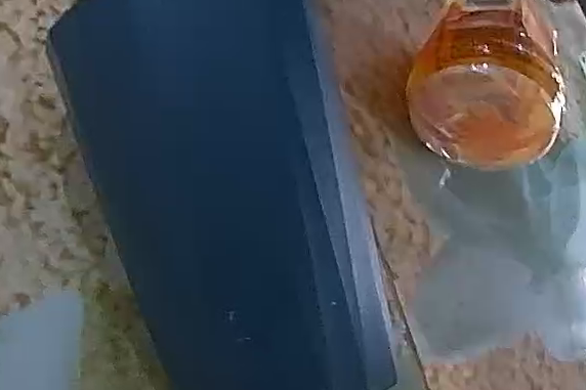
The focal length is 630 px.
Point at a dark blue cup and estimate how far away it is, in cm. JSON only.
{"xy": [198, 86], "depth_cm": 13.6}
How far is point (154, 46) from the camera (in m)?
0.135
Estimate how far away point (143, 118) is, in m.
0.138
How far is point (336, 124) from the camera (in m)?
0.157
